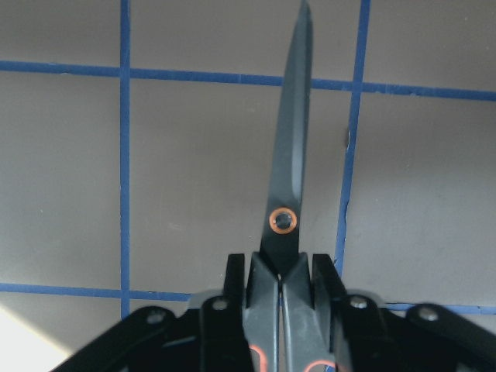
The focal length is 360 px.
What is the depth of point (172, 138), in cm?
38.1
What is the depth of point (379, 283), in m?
0.412
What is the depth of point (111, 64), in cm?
36.8
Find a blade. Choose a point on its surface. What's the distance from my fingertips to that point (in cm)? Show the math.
Where the fingertips would meet: at (280, 273), depth ≈ 15.9 cm
Blade: at (280, 242), depth ≈ 13.9 cm
Ahead = object depth − fingertip depth = 13.9 − 15.9 = -2.0 cm
Right of the fingertips ≈ -0.1 cm
Down from the fingertips ≈ -1.7 cm
Straight-line distance = √(ahead² + right² + down²) = √((-2.0)² + (-0.1)² + (-1.7)²) = 2.6 cm
